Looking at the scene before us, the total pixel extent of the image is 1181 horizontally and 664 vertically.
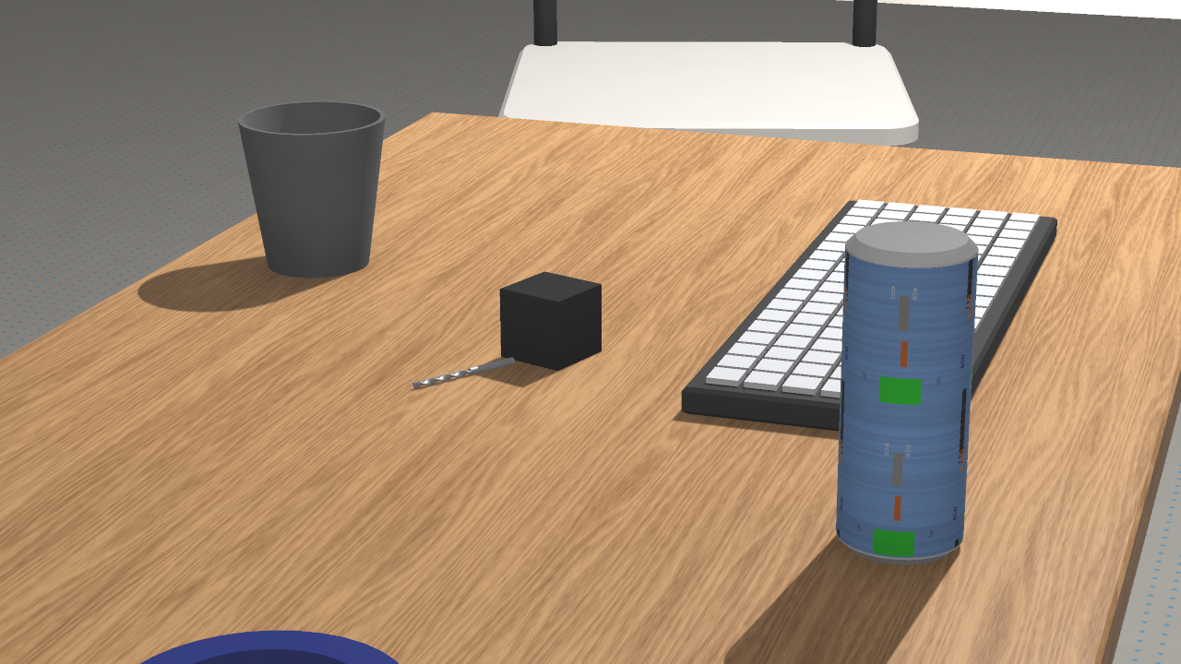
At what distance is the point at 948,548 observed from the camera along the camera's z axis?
932mm

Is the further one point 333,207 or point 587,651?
point 333,207

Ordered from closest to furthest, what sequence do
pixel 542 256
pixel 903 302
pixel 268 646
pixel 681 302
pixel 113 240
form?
pixel 268 646
pixel 903 302
pixel 681 302
pixel 542 256
pixel 113 240

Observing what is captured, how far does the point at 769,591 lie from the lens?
35.76 inches

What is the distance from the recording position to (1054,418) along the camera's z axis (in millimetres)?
1090

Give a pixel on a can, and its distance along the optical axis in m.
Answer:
(905,390), 0.903 m

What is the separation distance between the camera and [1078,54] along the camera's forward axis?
4858 mm

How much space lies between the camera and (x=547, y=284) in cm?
117.2

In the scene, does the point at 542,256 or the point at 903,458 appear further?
the point at 542,256

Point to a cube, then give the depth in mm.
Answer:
(551, 320), 1150 mm

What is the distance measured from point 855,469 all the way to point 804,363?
0.194 meters

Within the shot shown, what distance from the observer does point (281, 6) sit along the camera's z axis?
17.817ft

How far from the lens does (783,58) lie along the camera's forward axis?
2628 mm

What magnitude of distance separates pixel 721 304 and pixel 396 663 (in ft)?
1.639

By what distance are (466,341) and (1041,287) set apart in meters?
0.334

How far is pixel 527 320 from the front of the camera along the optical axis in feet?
3.806

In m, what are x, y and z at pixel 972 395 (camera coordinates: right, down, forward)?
(0.187, 0.031, 1.112)

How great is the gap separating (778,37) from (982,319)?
3929mm

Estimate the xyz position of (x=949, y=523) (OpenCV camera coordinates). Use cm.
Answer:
(14.7, 7.8, 92.8)
